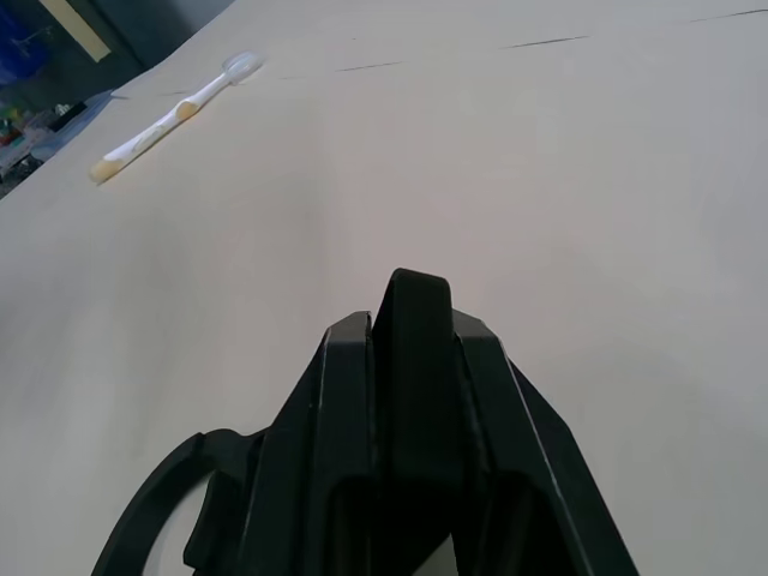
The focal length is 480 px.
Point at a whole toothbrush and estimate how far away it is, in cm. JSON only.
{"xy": [171, 117], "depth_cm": 43.2}
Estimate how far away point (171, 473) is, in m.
0.14
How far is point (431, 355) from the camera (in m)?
0.07
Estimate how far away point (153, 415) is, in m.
0.19
